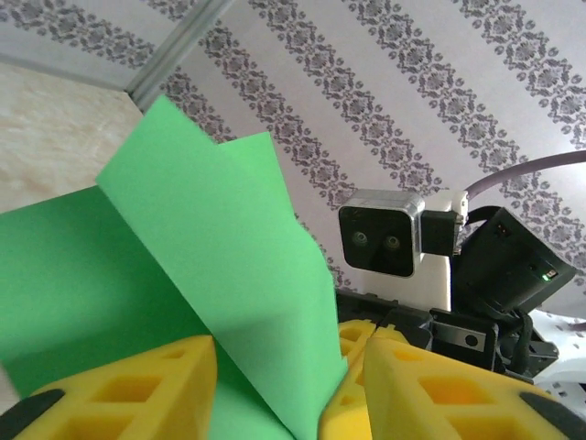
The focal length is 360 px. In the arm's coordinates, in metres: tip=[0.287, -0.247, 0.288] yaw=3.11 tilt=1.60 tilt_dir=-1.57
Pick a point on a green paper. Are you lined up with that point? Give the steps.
Green paper: pixel (82, 330)
Spot straight below the gripper: (253, 380)
Offset right in the image ~ -0.041 m
Offset up in the image ~ 0.007 m
Image right, in the arm's axes = (cos(yaw), sin(yaw)) = (cos(3.11), sin(3.11)) = (-1.000, 0.032)
Image up, in the arm's axes = (-sin(yaw), cos(yaw)) = (-0.032, -1.000)
Move = offset right * image right + offset up * image up = -0.041 * (-1.000, 0.032) + 0.007 * (-0.032, -1.000) = (0.041, -0.008) m
Target = tip + move = (0.287, -0.247) + (0.041, -0.008) = (0.328, -0.255) m
Distance to move = sqrt(0.041**2 + (-0.008)**2) = 0.042 m
Lined up (within 0.02 m)? 0.042 >= 0.02, so no
